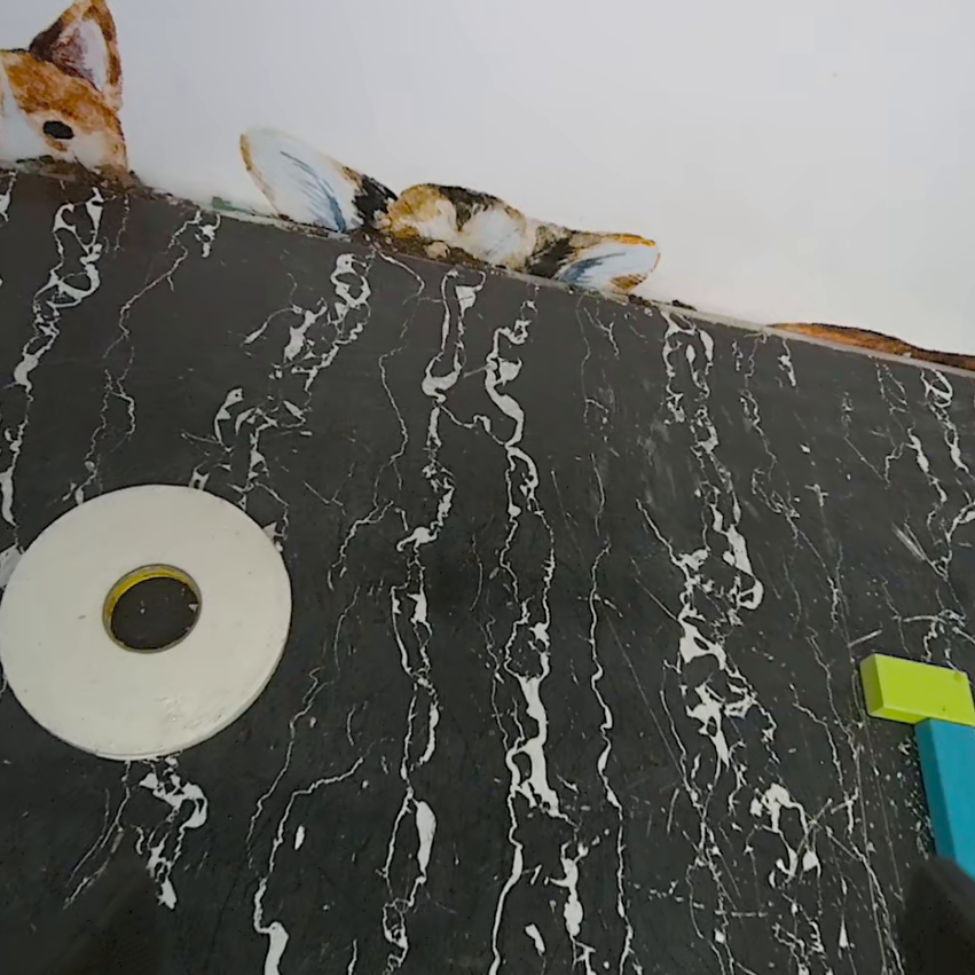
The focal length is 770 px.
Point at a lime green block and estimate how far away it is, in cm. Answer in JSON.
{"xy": [913, 692], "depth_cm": 42.5}
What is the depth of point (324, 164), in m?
0.504
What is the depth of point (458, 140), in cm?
49.2
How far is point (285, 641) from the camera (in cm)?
37.0
